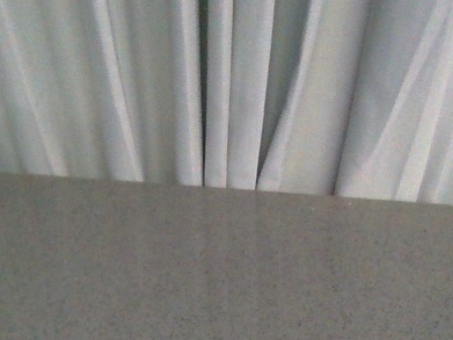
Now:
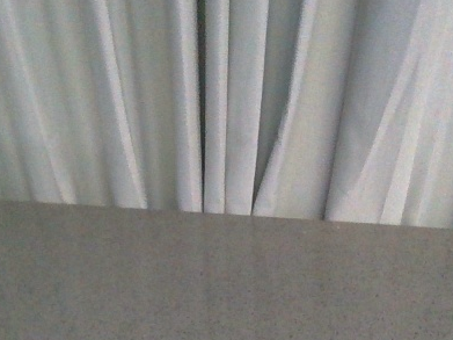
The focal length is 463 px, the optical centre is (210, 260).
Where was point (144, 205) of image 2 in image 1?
[140, 178]
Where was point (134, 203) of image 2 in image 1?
[130, 175]
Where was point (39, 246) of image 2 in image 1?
[27, 222]
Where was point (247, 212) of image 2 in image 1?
[251, 186]
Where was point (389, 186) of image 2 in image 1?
[407, 159]
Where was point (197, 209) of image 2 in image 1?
[197, 182]
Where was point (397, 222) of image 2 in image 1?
[415, 198]
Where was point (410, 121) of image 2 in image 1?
[434, 86]
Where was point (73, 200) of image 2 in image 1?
[64, 171]
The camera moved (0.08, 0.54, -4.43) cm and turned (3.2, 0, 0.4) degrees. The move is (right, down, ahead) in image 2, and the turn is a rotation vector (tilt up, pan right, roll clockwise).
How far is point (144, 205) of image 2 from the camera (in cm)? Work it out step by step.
Match in image 1: (140, 178)
Lens distortion: small
Without the rotation = (140, 178) rotated by (-3.2, 0, -0.4) degrees = (140, 205)
Disparity in x = 140 - 144 = -4 px, too small to triangulate
Estimated depth ≈ 72.6 cm
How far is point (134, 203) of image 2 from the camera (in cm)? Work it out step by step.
Match in image 1: (130, 175)
Lens distortion: small
Without the rotation = (130, 175) rotated by (-3.2, 0, -0.4) degrees = (130, 202)
Disparity in x = 130 - 134 = -4 px, too small to triangulate
Estimated depth ≈ 72.3 cm
